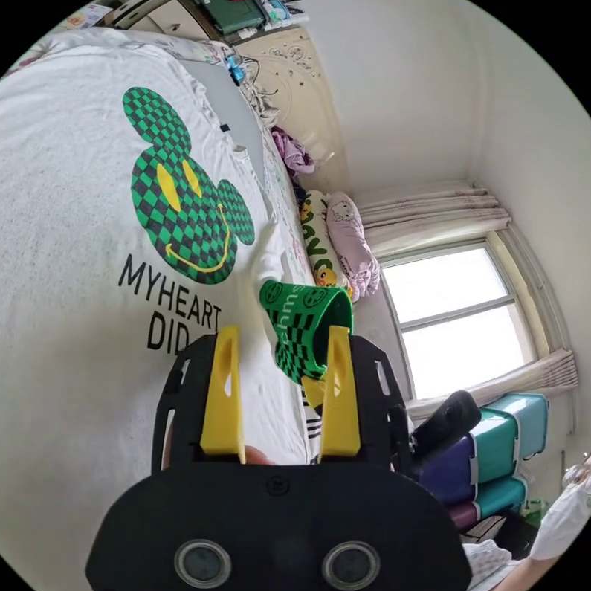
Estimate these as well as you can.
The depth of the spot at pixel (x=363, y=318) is 189.0 centimeters.
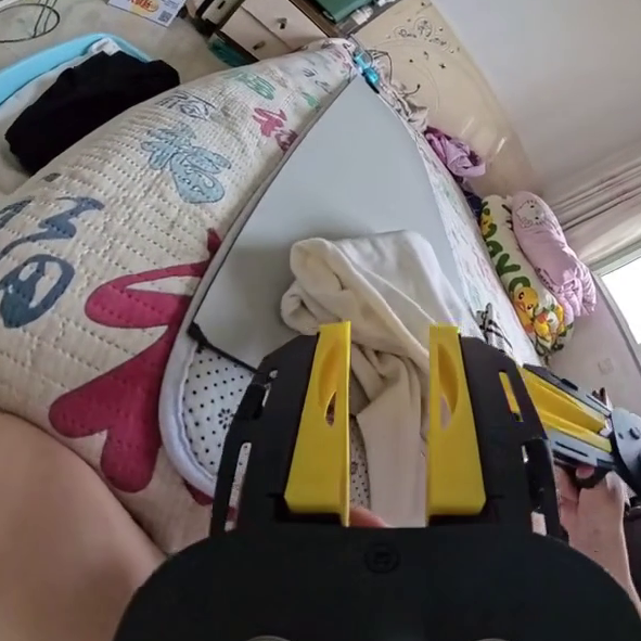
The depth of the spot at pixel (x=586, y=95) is 138.0 centimeters.
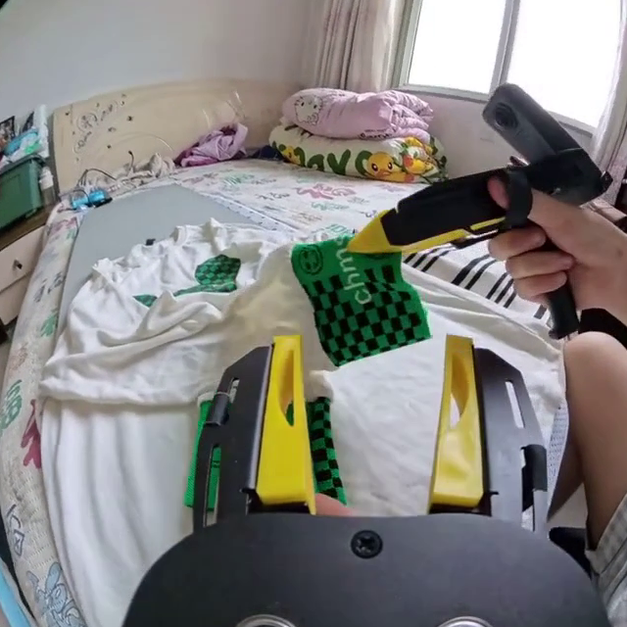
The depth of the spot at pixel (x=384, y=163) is 119.9 centimeters.
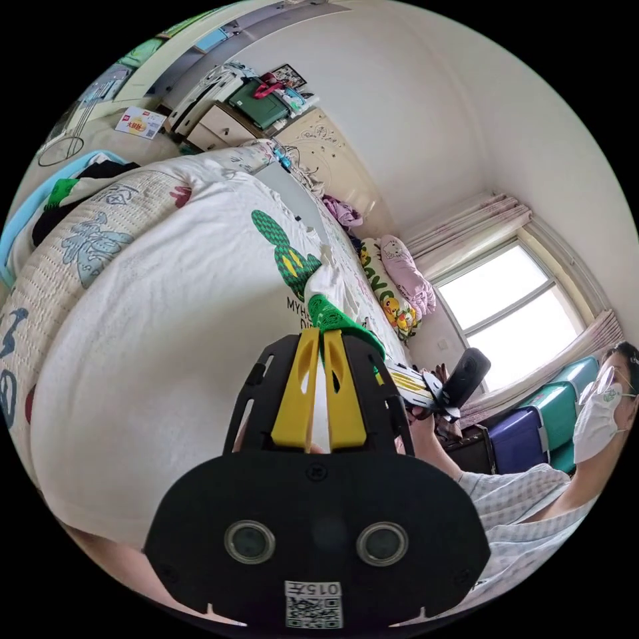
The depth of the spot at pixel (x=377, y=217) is 225.0 centimeters.
